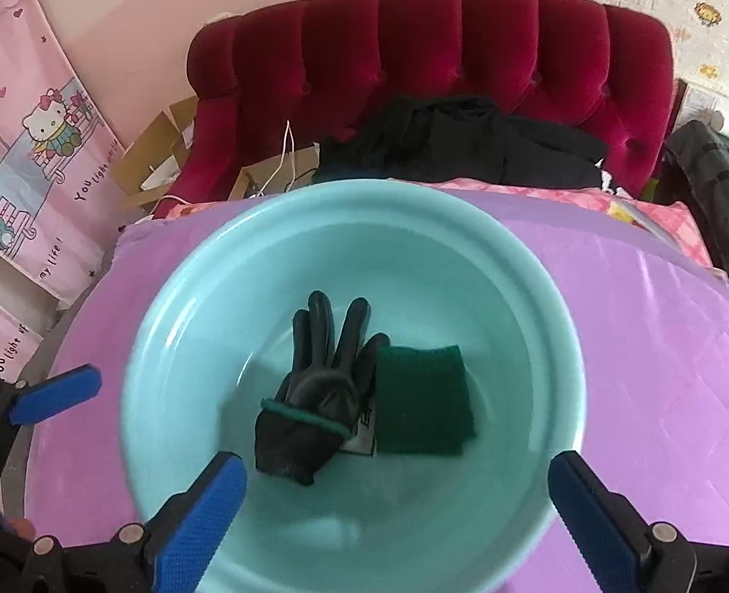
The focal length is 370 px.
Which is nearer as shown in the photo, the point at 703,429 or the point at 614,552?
the point at 614,552

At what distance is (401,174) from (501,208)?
0.374m

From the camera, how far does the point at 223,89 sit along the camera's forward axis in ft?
2.730

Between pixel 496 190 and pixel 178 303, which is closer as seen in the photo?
pixel 178 303

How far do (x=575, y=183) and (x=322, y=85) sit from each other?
24.47 inches

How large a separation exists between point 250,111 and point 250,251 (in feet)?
2.599

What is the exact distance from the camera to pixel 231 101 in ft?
2.801

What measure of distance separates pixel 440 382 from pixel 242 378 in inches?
6.08

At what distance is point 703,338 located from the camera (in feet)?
0.701

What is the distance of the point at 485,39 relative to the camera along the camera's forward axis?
64.9cm

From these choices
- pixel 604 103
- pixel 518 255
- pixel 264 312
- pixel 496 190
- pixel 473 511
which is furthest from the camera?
pixel 604 103

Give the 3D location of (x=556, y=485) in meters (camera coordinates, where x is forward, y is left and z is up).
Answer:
(0.093, -0.060, -0.058)

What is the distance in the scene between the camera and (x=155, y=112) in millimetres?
1084

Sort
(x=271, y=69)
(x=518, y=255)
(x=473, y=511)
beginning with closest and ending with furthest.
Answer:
1. (x=473, y=511)
2. (x=518, y=255)
3. (x=271, y=69)

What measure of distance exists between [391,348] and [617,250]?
23.0cm

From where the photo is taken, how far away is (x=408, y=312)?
0.277m

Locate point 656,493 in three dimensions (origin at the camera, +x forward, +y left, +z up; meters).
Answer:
(0.168, -0.205, -0.132)

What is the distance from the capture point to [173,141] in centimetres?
111.6

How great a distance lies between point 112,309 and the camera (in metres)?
0.363

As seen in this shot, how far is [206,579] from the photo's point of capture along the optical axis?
13.0cm

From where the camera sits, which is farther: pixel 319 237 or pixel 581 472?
pixel 319 237

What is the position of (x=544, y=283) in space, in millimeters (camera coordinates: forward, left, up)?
(180, -96, 9)

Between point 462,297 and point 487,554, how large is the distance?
0.163 meters
